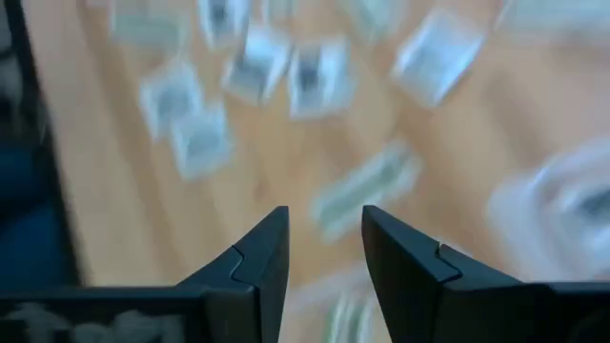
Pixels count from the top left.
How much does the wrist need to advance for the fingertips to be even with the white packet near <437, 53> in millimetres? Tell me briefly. 186 mm.
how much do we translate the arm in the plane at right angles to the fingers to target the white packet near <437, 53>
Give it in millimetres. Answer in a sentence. The offset is 103 mm right and 55 mm up.
